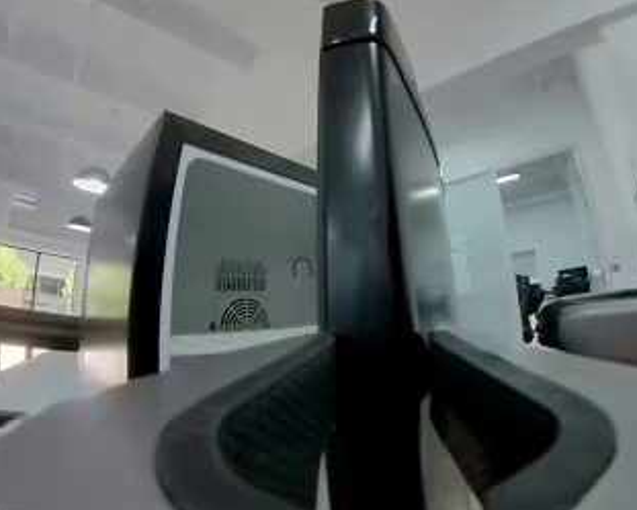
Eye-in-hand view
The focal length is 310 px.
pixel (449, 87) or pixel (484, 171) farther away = pixel (484, 171)
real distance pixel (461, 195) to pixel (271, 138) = 7.4 ft
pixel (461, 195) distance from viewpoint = 10.9 ft
